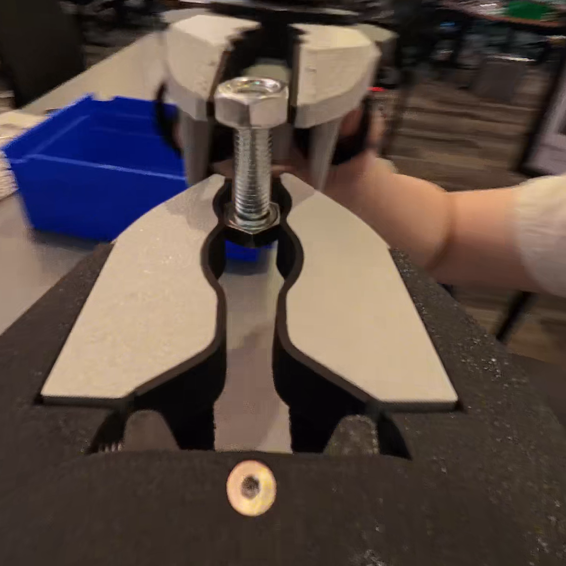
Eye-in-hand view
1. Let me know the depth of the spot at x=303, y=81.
The camera is 9.1 cm from the spot at x=303, y=81.
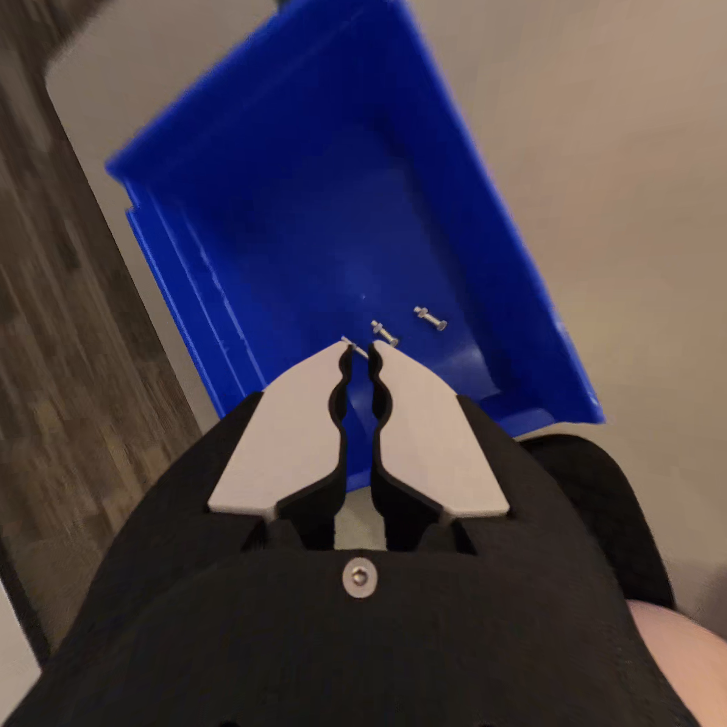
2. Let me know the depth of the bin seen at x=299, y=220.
The camera is 28.8 cm from the bin seen at x=299, y=220.
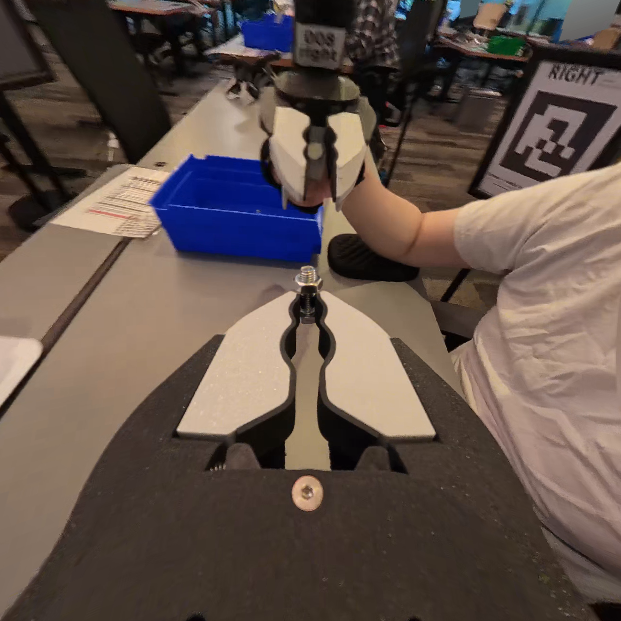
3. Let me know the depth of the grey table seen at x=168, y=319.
The camera is 40.4 cm from the grey table seen at x=168, y=319.
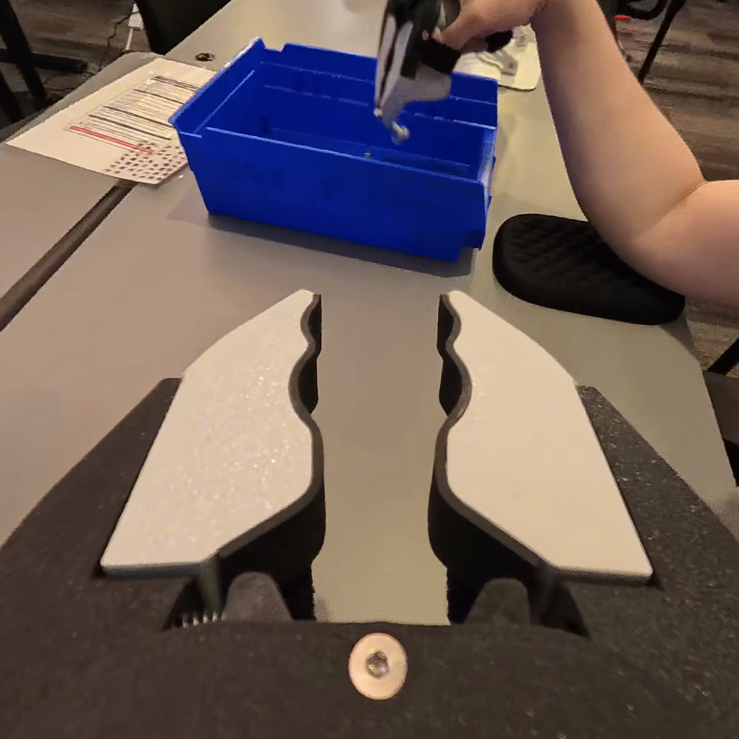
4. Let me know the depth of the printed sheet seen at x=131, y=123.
The camera is 58.8 cm from the printed sheet seen at x=131, y=123.
